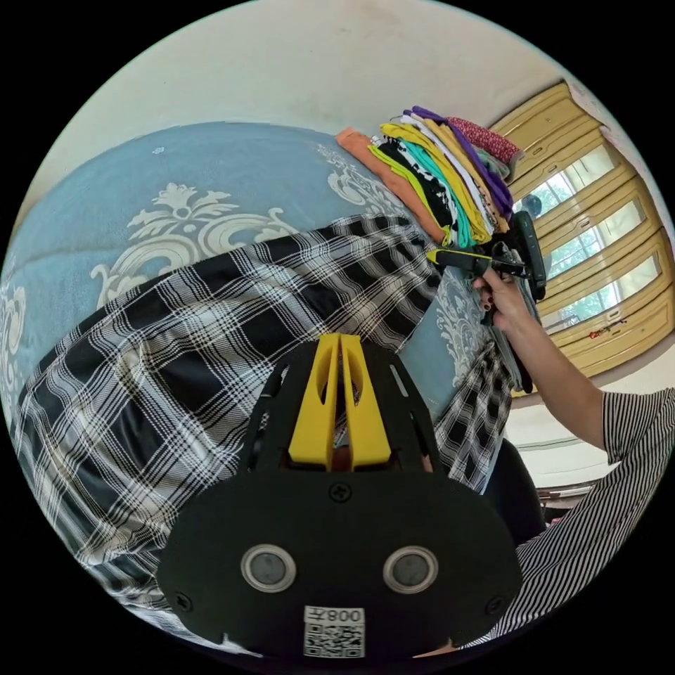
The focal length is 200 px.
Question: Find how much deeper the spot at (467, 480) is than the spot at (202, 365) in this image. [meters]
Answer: 0.109

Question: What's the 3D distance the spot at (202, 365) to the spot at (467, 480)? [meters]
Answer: 0.431

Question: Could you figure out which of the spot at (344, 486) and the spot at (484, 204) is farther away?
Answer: spot at (484, 204)

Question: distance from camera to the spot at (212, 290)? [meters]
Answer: 0.171

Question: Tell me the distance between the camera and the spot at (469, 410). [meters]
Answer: 0.308

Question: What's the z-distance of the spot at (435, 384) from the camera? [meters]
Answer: 0.299

